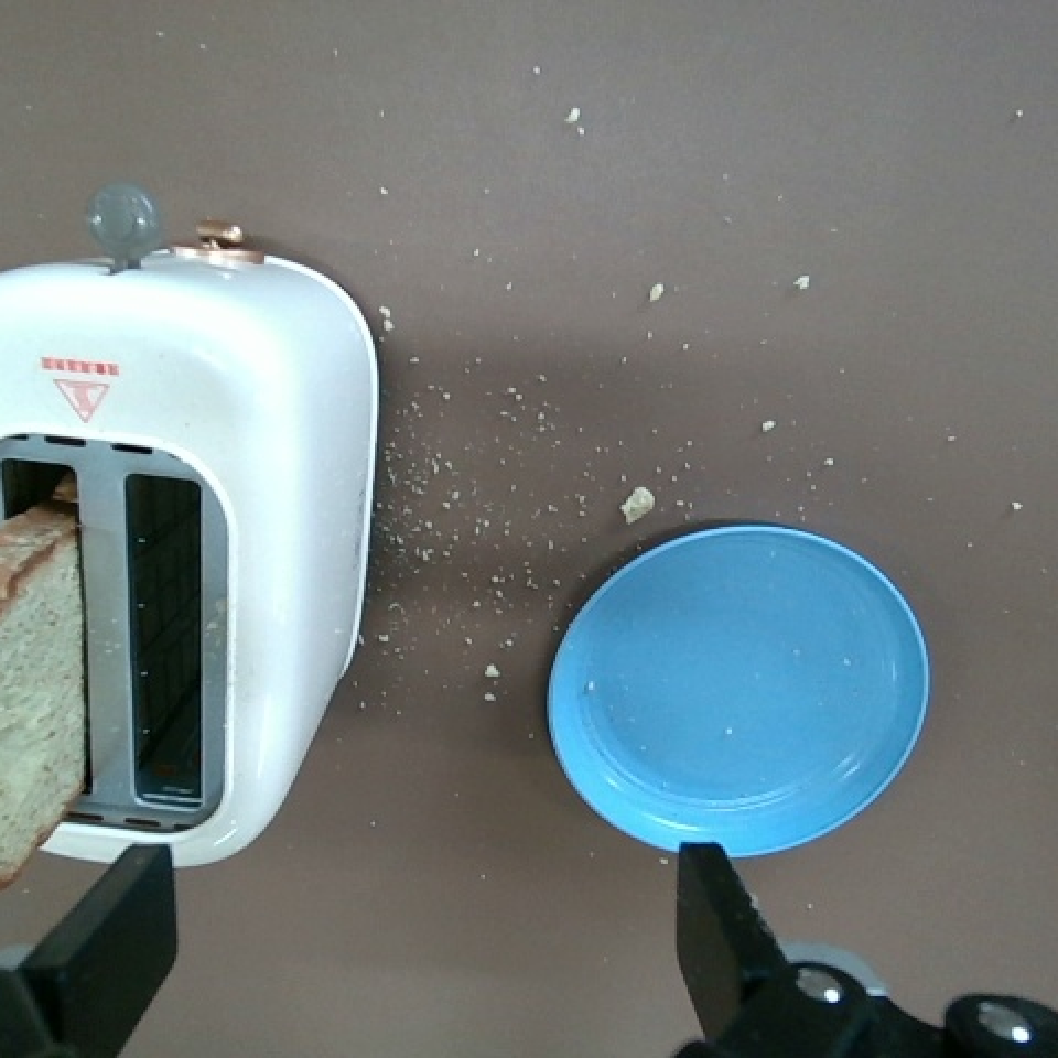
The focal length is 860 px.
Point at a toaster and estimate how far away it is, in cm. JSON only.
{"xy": [199, 375], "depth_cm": 26.2}
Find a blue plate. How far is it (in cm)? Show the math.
Location: (737, 684)
Endpoints: (549, 689), (926, 689)
Size in the image = 926 − 549 = 377 px
Physical size ≈ 19.7 cm
Depth = focal length × physical size ÷ size in the image = 860 × 19.7 ÷ 377 = 44.9 cm
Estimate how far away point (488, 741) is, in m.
0.490
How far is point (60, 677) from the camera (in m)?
0.288
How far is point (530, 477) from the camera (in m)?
0.436
